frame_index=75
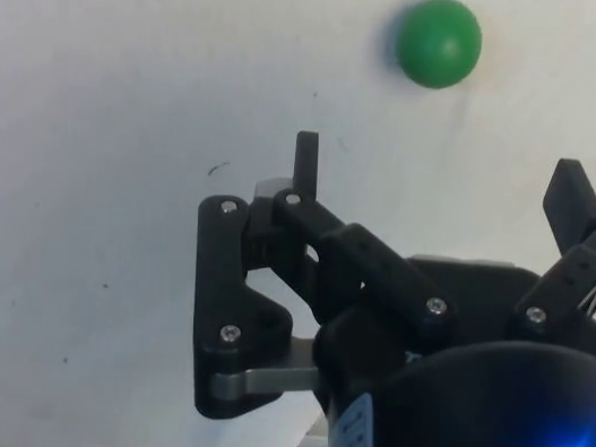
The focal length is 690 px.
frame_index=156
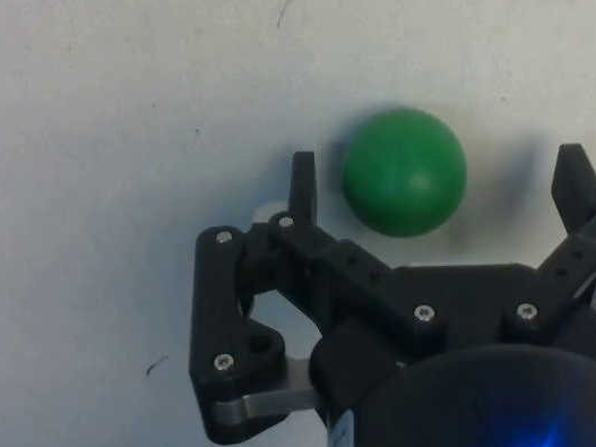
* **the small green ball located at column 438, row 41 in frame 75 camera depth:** 33 centimetres
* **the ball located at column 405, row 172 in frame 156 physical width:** 4 centimetres
